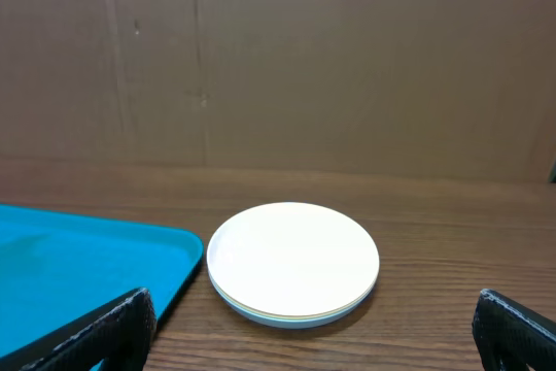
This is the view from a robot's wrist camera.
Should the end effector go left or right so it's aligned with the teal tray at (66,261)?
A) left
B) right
A
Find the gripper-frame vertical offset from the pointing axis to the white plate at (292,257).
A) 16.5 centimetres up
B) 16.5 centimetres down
B
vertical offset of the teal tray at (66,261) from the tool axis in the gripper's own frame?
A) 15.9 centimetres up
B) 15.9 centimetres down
B
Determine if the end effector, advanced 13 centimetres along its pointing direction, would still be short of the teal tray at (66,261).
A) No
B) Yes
B
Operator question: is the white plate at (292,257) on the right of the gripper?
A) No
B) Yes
A
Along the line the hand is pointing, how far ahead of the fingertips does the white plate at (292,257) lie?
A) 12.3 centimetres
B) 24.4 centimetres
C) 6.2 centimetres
B
